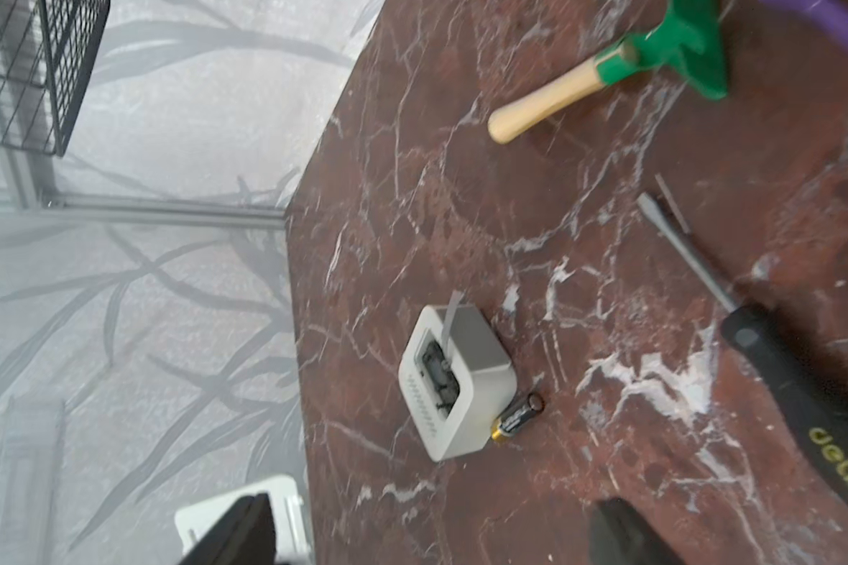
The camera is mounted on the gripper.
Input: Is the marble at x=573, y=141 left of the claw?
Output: no
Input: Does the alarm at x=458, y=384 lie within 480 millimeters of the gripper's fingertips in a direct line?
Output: yes
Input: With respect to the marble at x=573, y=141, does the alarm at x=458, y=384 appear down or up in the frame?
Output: down
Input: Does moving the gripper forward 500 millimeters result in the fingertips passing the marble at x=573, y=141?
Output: yes
